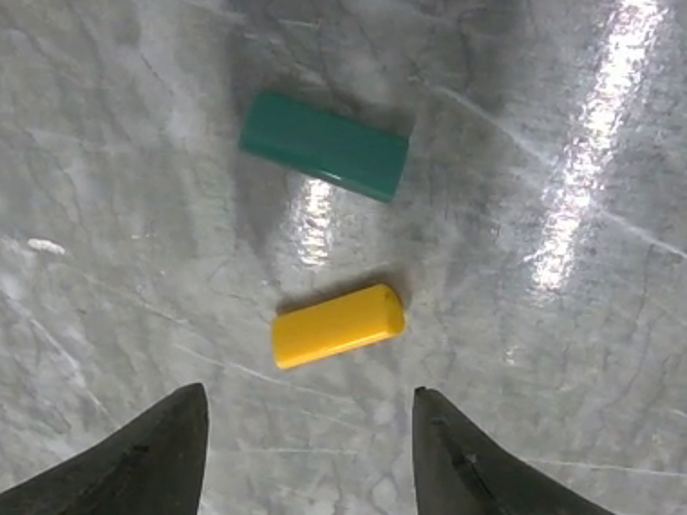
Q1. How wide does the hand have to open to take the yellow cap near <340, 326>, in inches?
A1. 0.5 inches

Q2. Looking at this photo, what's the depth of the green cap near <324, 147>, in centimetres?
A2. 12.9 centimetres

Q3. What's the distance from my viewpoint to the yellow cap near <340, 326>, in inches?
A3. 6.3 inches

